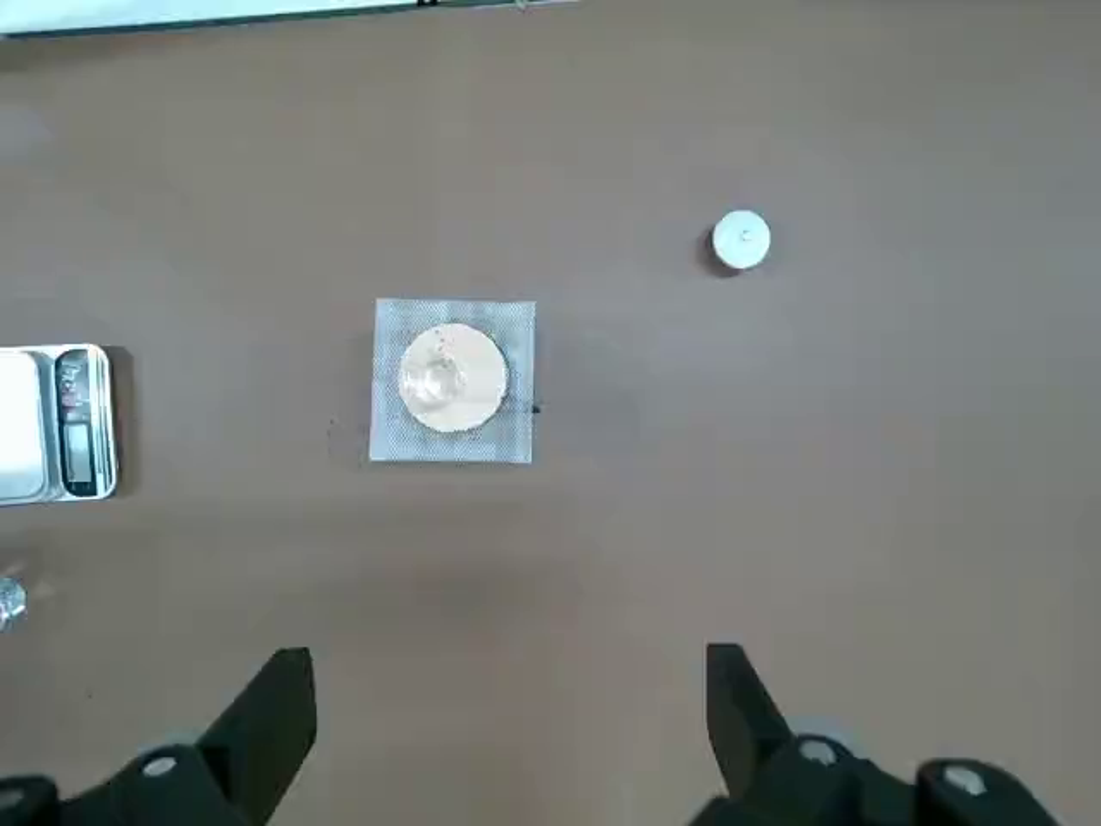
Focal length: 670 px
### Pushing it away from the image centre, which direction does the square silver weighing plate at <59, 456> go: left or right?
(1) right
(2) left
(2) left

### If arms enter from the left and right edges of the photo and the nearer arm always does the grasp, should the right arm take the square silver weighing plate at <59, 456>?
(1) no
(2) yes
(1) no

